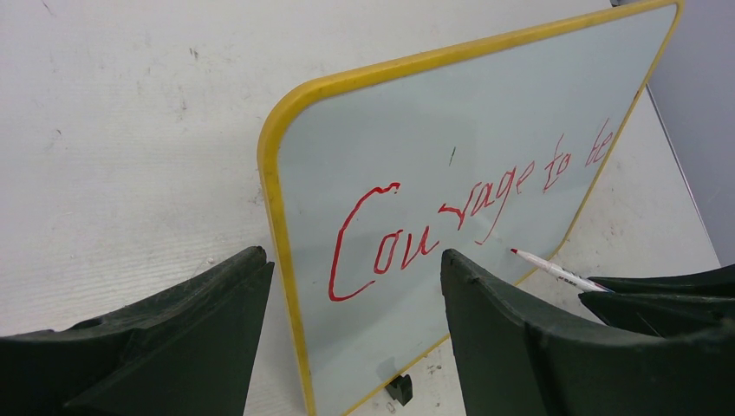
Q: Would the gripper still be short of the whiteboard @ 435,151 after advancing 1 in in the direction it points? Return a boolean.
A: True
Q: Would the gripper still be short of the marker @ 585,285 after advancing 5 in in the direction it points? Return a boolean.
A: False
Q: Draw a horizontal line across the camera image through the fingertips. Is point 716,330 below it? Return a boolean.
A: True
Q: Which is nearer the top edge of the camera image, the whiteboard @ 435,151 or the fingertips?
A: The whiteboard @ 435,151
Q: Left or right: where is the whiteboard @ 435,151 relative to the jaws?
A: right
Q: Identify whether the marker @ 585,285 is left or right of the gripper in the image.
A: right
